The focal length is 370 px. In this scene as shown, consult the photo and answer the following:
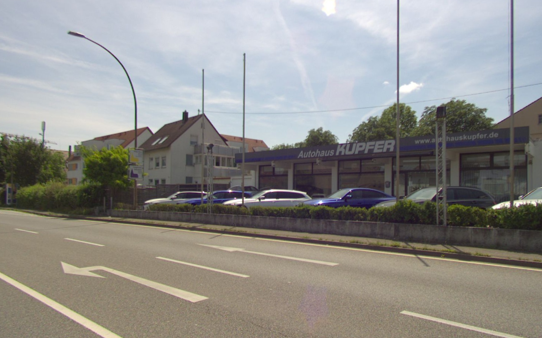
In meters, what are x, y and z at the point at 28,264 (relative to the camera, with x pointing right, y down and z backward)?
(-5.19, 2.00, -8.03)

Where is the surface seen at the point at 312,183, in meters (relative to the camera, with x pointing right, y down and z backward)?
(4.09, 1.44, -36.74)

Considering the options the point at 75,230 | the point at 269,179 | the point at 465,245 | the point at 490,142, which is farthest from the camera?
the point at 269,179

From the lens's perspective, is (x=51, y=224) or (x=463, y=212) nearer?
(x=463, y=212)

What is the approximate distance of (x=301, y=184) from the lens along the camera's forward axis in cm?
3611

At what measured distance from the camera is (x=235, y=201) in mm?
17589

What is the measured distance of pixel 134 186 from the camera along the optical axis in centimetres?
2609

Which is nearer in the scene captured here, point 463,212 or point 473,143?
point 463,212

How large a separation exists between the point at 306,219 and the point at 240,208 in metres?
3.82

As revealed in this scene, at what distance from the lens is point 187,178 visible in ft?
158

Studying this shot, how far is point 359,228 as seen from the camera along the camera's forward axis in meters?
10.9

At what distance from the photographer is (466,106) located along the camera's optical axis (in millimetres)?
42156

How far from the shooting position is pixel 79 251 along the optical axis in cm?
977

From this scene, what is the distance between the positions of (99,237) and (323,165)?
15.6 m

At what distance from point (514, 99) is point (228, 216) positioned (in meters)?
10.6

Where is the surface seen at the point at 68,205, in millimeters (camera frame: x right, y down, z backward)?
(-14990, 2672, -27930)

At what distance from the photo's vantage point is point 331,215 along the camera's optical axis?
12.1 metres

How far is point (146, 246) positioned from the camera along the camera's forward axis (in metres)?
10.5

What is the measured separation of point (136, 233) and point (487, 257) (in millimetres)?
11822

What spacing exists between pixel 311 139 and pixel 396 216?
1808 inches

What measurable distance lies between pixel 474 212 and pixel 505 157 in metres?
12.7

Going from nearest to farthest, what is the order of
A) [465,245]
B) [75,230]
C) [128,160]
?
[465,245]
[75,230]
[128,160]

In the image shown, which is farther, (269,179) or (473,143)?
(269,179)
